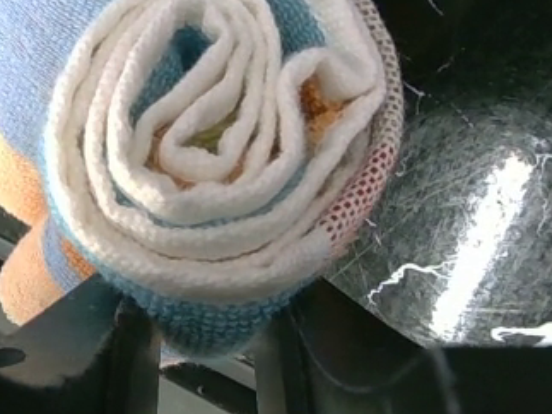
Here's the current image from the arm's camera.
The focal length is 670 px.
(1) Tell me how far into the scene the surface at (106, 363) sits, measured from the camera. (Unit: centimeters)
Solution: 7.4 cm
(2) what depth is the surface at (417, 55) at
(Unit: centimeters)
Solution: 12.1 cm
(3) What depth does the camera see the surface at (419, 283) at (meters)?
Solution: 0.164 m
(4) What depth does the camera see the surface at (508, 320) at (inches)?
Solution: 6.3 in
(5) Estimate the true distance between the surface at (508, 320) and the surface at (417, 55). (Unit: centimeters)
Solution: 7.1 cm
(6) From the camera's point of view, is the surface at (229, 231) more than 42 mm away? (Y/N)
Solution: Y
